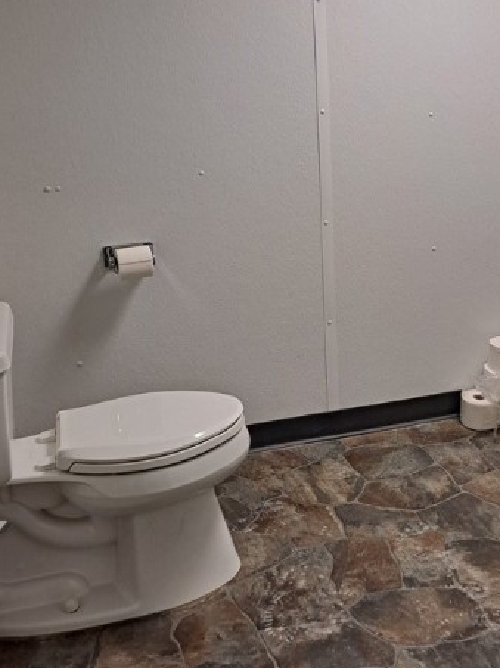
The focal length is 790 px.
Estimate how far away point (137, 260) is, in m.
2.292
